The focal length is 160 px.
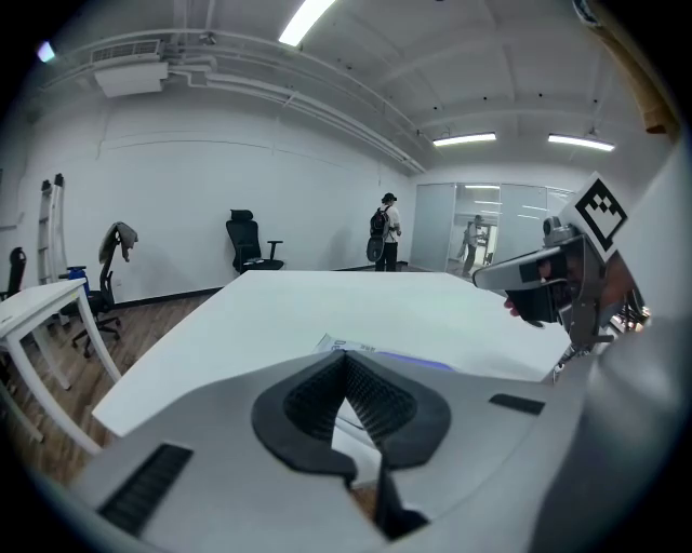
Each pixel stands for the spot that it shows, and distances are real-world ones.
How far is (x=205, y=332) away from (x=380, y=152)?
14.490 feet

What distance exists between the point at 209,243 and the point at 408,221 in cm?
475.7

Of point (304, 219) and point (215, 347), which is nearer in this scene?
point (215, 347)

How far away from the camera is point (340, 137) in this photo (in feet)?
8.483

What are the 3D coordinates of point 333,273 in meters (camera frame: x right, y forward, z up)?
(-0.045, 0.620, 0.002)

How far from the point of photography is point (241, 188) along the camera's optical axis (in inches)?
73.08

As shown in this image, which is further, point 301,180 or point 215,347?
point 301,180

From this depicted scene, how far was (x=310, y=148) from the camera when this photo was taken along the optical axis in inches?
91.02

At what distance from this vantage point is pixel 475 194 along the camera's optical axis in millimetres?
3134

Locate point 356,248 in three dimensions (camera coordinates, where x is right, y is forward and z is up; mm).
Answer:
(241, 3525, 553)

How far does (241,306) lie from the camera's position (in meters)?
0.308

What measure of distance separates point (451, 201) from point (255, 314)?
15.868 feet

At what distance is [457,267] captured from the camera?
12.288ft

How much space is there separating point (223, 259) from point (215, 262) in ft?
0.368

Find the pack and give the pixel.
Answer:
[373, 352]

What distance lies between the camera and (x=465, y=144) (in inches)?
115.27

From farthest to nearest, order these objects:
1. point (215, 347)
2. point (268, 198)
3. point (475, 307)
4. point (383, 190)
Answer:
1. point (383, 190)
2. point (268, 198)
3. point (475, 307)
4. point (215, 347)

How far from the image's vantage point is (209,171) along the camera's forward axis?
151.1 centimetres
